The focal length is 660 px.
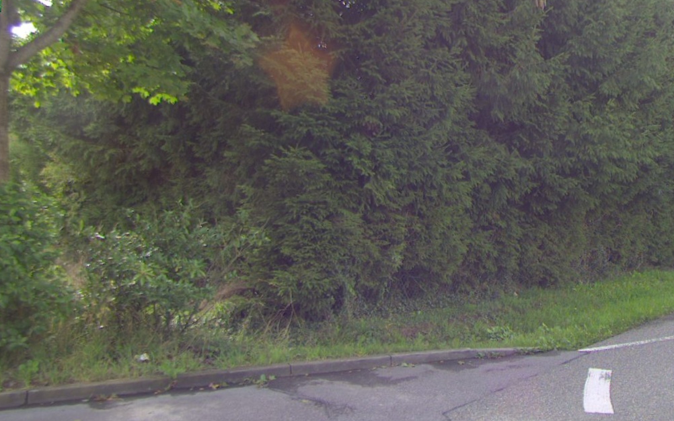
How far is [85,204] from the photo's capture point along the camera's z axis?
44.3 ft

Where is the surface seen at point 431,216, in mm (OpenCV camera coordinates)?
(1218, 79, 8419)

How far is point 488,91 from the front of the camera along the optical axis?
29.8 feet

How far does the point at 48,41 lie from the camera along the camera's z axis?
24.9ft

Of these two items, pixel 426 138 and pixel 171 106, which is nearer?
pixel 426 138

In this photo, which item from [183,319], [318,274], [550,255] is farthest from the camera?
[550,255]

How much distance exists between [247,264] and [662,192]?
1069cm

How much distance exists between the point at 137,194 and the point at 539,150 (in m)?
6.75

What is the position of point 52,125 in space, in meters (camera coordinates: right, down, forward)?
(-4.68, -1.36, 11.82)

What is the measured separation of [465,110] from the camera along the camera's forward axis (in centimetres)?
961

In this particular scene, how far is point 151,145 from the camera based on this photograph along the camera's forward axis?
10.9 m

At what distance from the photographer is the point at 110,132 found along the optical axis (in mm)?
11783

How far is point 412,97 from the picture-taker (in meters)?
7.73

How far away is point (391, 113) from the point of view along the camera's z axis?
25.1ft

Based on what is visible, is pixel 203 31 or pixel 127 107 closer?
pixel 203 31

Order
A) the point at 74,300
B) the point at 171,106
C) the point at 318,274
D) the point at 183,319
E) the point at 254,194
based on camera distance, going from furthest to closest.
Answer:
1. the point at 171,106
2. the point at 254,194
3. the point at 318,274
4. the point at 183,319
5. the point at 74,300

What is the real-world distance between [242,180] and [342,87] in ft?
5.86

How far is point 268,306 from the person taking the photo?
8044 mm

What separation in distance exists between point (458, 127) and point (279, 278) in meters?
3.17

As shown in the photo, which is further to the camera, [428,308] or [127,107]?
[127,107]

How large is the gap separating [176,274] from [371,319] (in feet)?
8.45

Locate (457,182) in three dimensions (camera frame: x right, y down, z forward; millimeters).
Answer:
(1604, -356, 8646)

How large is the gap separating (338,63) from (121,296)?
11.2 ft
